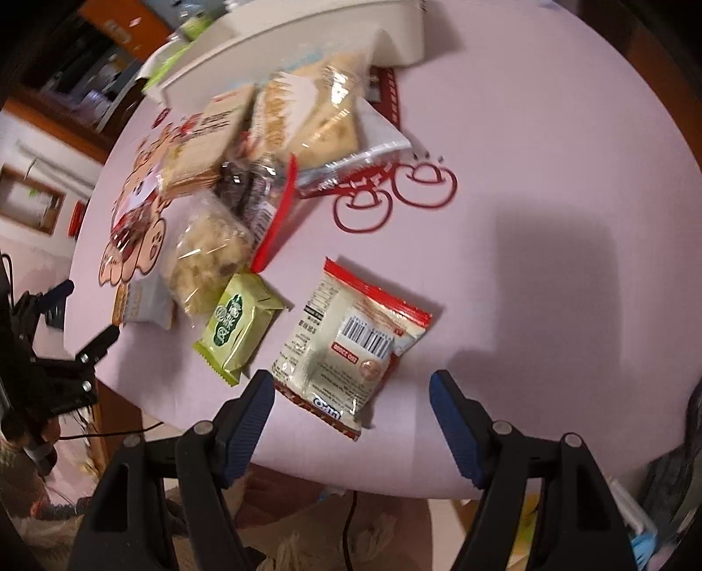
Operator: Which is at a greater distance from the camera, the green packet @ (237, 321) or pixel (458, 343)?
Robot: The green packet @ (237, 321).
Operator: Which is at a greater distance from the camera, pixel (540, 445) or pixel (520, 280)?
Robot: Pixel (520, 280).
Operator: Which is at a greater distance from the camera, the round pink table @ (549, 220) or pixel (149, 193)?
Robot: Pixel (149, 193).
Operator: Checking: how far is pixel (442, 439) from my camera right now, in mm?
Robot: Approximately 131 mm.
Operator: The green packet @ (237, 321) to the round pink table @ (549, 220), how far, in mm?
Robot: Approximately 209 mm.
